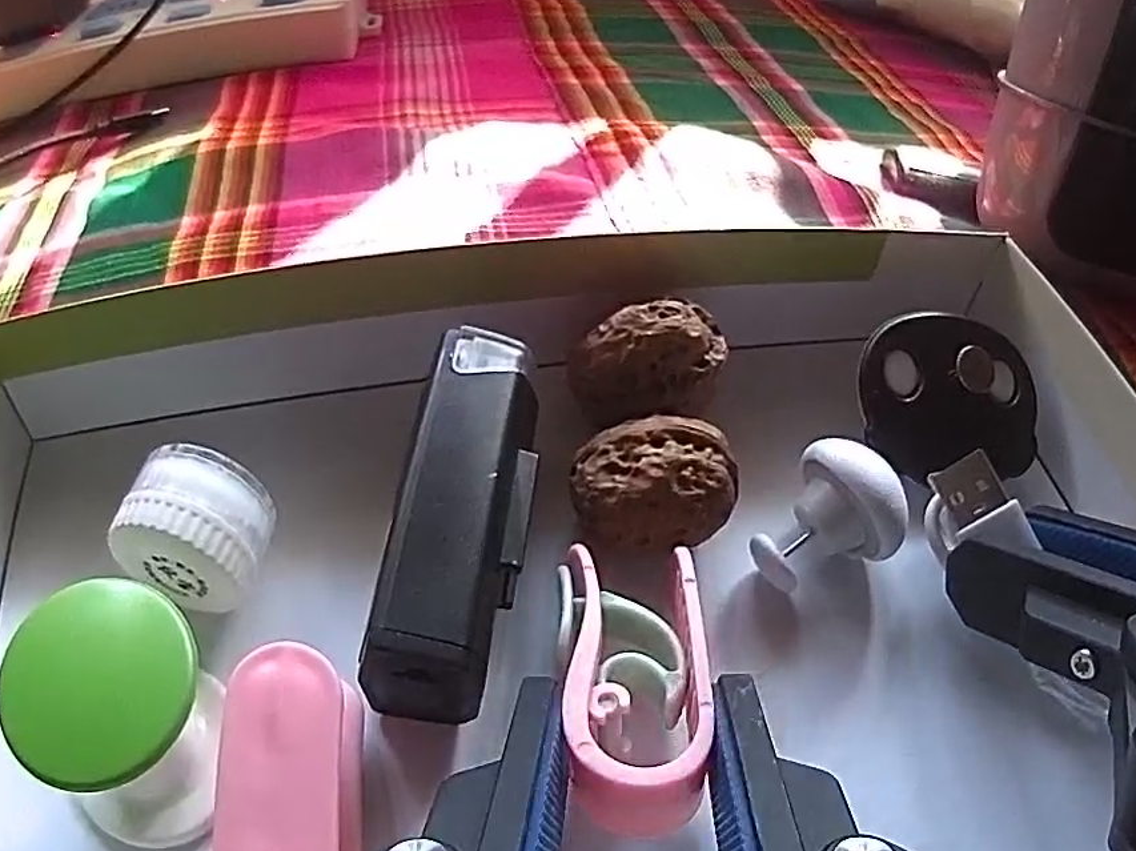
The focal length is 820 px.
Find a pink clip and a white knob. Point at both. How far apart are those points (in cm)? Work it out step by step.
Pink clip: at (631, 798), depth ≈ 10.6 cm
White knob: at (852, 509), depth ≈ 14.6 cm
Gap in the image plane ≈ 5.6 cm
Depth gap = 14.6 - 10.6 = 4.0 cm
Distance = √(gap in the image plane² + depth gap²) = √(5.6² + 4.0²) = 6.9 cm
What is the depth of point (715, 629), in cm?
14.8
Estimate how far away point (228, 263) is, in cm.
19.2
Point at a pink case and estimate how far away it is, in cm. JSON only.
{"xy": [290, 719], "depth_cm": 10.2}
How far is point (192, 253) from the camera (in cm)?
19.3
